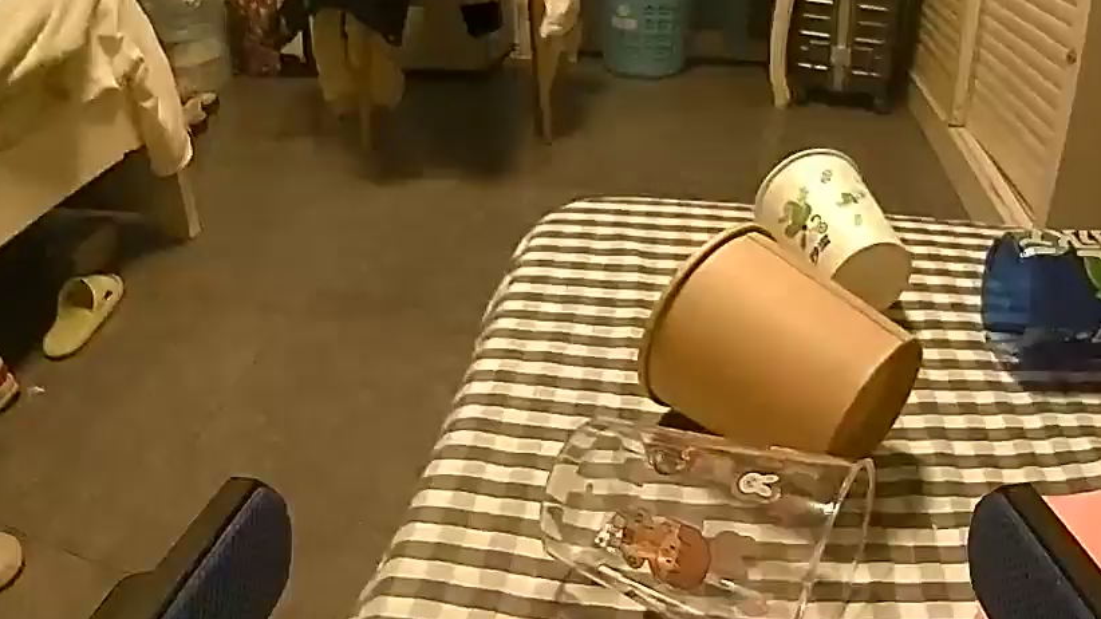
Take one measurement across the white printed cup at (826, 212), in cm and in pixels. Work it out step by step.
Actual size ≈ 10.2 cm
Edge pixels: (777, 165), (906, 288)
Apparent size = √((906 − 777)² + (288 − 165)²) = 178 px
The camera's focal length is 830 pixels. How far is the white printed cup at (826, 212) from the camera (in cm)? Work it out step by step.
Distance from the camera = focal length × actual size / apparent size = 830 × 10.2 / 178 = 47.6 cm
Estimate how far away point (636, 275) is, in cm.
48.3
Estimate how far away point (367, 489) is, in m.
1.019
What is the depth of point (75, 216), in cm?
154.1
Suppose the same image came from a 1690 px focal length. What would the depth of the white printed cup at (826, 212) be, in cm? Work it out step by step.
Distance from the camera = focal length × actual size / apparent size = 1690 × 10.2 / 178 = 96.8 cm
